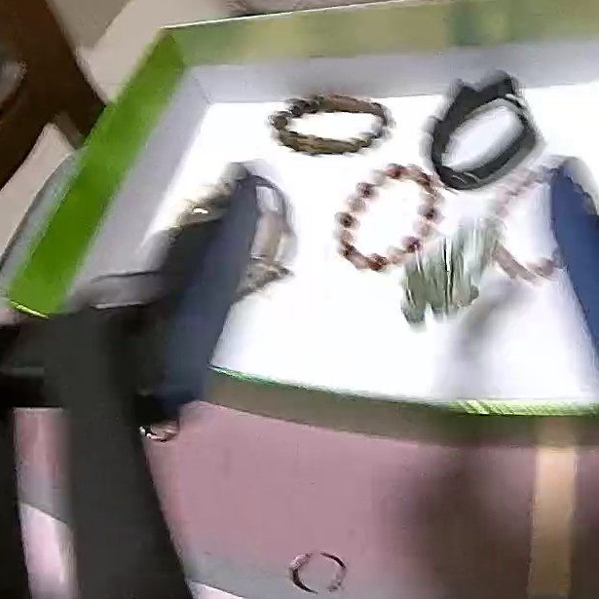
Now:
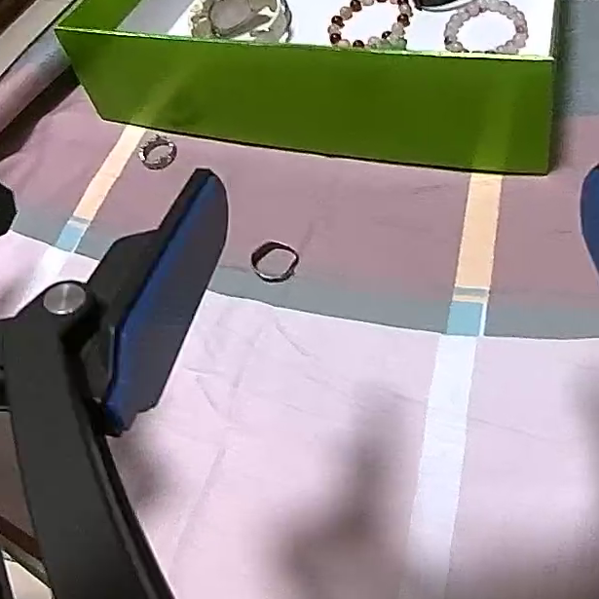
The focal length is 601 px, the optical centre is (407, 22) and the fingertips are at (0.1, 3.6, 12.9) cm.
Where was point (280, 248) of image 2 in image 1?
[323, 556]
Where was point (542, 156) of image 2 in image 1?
out of view
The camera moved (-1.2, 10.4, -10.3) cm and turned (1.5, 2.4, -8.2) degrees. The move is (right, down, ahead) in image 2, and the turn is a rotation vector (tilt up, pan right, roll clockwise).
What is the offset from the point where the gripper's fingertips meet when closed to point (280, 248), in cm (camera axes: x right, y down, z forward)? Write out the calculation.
In image 1: (323, 556)
Lens distortion: too large to triangulate
Estimated depth ≈ 26.0 cm
Right of the camera ≈ -5.9 cm
Down from the camera ≈ 10.5 cm
Offset = (right, down, depth) - fingertips = (-5.9, 10.5, 26.0) - (0.1, 3.6, 12.9) = (-6.0, 6.9, 13.1) cm
Between the fingers? no
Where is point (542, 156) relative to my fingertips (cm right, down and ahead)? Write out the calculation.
In image 1: out of view, so can't triangulate
Estimated depth ≈ 27.0 cm
Right of the camera ≈ 6.3 cm
Down from the camera ≈ 6.2 cm
Offset = (right, down, depth) - fingertips = (6.3, 6.2, 27.0) - (0.1, 3.6, 12.9) = (6.2, 2.6, 14.1) cm
Between the fingers? no
